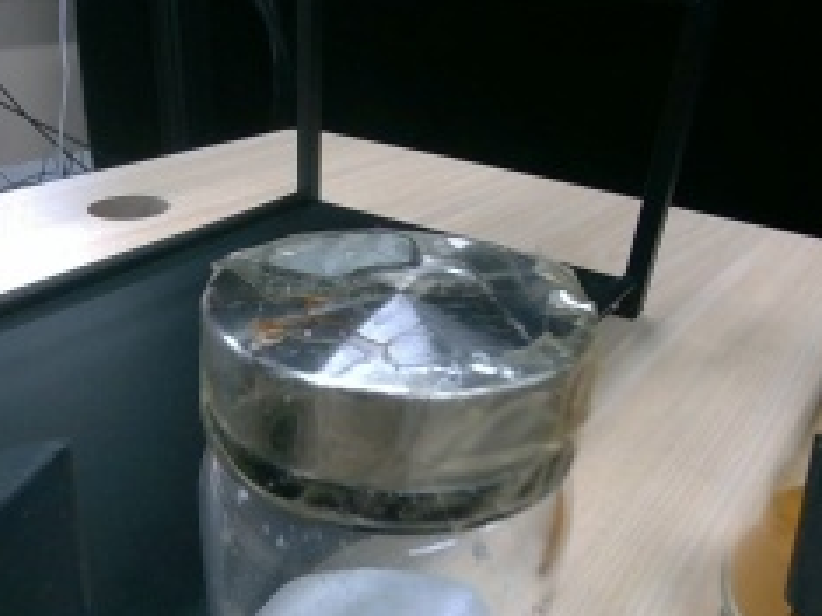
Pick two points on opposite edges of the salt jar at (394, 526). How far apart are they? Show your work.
Actual span ≈ 5.2 cm
Edge pixels: (201, 526), (564, 526)
Span in the image = 564 - 201 = 363 px
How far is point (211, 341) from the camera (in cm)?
9.8
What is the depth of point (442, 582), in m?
0.097
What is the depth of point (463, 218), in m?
0.442
